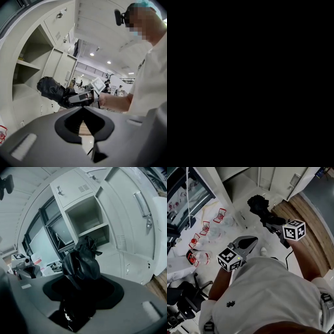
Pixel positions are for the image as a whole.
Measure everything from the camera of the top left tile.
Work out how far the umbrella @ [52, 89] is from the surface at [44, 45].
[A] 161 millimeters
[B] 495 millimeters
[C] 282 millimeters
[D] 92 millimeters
B
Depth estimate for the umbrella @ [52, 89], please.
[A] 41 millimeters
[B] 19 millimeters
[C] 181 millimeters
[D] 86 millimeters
C
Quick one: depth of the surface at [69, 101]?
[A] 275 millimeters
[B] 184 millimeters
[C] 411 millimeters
B
